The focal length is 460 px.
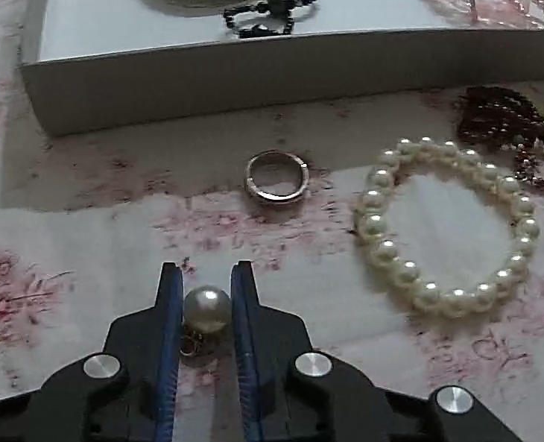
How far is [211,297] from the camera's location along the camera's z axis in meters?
0.12

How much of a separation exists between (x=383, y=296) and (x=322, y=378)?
0.06 metres

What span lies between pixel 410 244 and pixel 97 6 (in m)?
0.18

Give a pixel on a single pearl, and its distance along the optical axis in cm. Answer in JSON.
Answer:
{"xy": [206, 310], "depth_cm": 12.0}

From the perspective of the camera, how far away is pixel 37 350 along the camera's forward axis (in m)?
0.11

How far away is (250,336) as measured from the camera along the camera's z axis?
90mm

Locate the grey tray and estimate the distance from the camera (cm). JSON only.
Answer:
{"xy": [283, 85], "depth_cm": 16.1}

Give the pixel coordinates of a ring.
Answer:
(277,180)

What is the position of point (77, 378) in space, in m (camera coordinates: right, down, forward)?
(-0.031, 0.027, 0.069)

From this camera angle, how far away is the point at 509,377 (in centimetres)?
12.3

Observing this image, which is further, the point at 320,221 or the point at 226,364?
the point at 320,221

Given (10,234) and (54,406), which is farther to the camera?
(10,234)

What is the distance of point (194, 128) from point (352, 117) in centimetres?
6.1

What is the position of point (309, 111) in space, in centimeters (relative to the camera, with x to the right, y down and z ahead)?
(1.5, -4.1, 17.2)

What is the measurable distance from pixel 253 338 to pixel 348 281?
0.06 m

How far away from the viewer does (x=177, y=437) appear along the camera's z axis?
4.18 inches

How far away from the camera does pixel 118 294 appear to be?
0.12 metres

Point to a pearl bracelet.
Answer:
[447,226]

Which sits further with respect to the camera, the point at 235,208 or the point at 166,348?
the point at 235,208

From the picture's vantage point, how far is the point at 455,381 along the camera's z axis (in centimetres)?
12.2

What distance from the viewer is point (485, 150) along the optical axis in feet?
0.56
